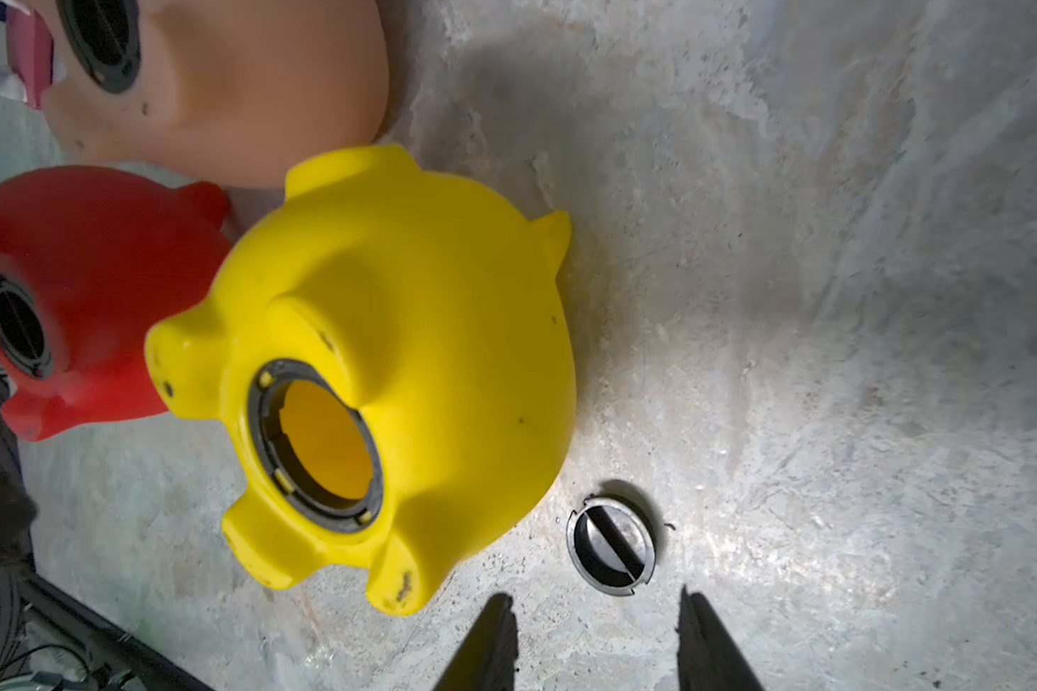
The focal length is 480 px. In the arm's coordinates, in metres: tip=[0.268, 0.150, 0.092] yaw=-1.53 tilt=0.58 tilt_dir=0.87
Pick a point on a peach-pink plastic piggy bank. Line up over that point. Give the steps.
Peach-pink plastic piggy bank: pixel (216, 29)
Going straight down, the gripper lands at: (691, 476)
Error right in the picture ~ -0.121 m
Error up in the picture ~ 0.132 m
Picture right, in the arm's axes = (cos(yaw), sin(yaw)) = (cos(-1.53), sin(-1.53)) = (0.041, -0.999)
Picture up, in the arm's axes = (-sin(yaw), cos(yaw)) = (0.999, 0.041)
Move = error right * picture right + error up * picture up = -0.121 * (0.041, -0.999) + 0.132 * (0.999, 0.041) = (0.127, 0.126) m
Goal = tip + move = (0.268, 0.150) + (0.127, 0.126) = (0.395, 0.276) m
Length of the move = sqrt(0.127**2 + 0.126**2) = 0.179 m
Lined up to begin with (within 0.02 m)? 0.179 >= 0.02, so no
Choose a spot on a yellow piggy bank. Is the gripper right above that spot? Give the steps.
Yellow piggy bank: pixel (371, 347)
Going straight down, the gripper lands at: (691, 476)
Error right in the picture ~ -0.046 m
Error up in the picture ~ 0.050 m
Picture right, in the arm's axes = (cos(yaw), sin(yaw)) = (cos(-1.53), sin(-1.53)) = (0.041, -0.999)
Picture up, in the arm's axes = (-sin(yaw), cos(yaw)) = (0.999, 0.041)
Move = error right * picture right + error up * picture up = -0.046 * (0.041, -0.999) + 0.050 * (0.999, 0.041) = (0.048, 0.048) m
Goal = tip + move = (0.268, 0.150) + (0.048, 0.048) = (0.316, 0.198) m
Length of the move = sqrt(0.048**2 + 0.048**2) = 0.068 m
Lined up (within 0.02 m)? 0.068 >= 0.02, so no
